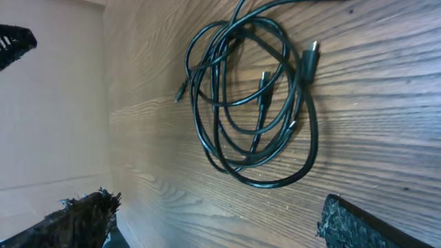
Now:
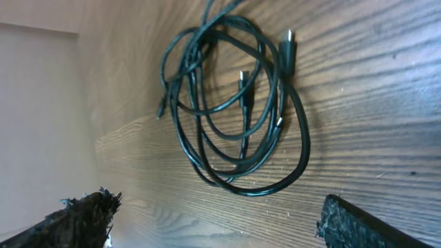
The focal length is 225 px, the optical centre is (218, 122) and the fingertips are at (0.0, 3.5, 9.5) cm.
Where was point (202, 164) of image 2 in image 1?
[215, 151]
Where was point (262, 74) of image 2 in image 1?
[283, 77]
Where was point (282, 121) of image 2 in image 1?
[294, 124]
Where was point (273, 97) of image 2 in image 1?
[290, 101]
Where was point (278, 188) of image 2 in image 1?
[283, 184]
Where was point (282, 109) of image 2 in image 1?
[296, 112]
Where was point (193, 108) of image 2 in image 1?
[213, 99]
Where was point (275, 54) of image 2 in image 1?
[298, 60]
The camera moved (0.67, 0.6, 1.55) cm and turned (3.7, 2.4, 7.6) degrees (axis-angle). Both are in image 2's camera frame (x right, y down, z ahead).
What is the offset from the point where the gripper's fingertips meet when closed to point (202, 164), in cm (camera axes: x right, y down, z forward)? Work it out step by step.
Match in image 1: (215, 151)
Lens distortion: small
Corrected for the turn = (215, 151) rotated by (-3.7, -2.4, -7.6) degrees = (210, 167)
Disparity in x = 210 − 202 = 8 px, too small to triangulate
Estimated depth ≈ 22.0 cm
Right of the camera = (x − centre x) × depth ÷ focal length = (202 − 218) × 22.0 ÷ 225 = -1.6 cm
Down from the camera = (y − centre y) × depth ÷ focal length = (164 − 122) × 22.0 ÷ 225 = 4.1 cm
From the fingertips = (right, down, depth) − fingertips = (-1.6, 4.1, 22.0) − (0.0, 3.5, 9.5) = (-1.6, 0.6, 12.5) cm
Between the fingers? no
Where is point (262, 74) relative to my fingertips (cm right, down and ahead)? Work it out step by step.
Match in image 1: (283, 77)
Lens distortion: small
Corrected for the turn = (283, 77) rotated by (-3.7, -2.4, -7.6) degrees = (267, 85)
Disparity in y = 85 − 74 = 11 px
Pixels from centre = 85 − 122 = -37 px
Depth = (focal length × move down − pixels from centre × move ahead) ÷ disparity = (225 × 0.6 − (-37) × 1.55) ÷ 11 = (135 − (-57.35)) ÷ 11 = 192.35 ÷ 11 = 17.5 cm
Right of the camera = (x − centre x) × depth ÷ focal length = (262 − 218) × 17.5 ÷ 225 = 3.4 cm
Down from the camera = (y − centre y) × depth ÷ focal length = (74 − 122) × 17.5 ÷ 225 = -3.7 cm
From the fingertips = (right, down, depth) − fingertips = (3.4, -3.7, 17.5) − (0.0, 3.5, 9.5) = (3.4, -7.2, 8.0) cm
Between the fingers? no
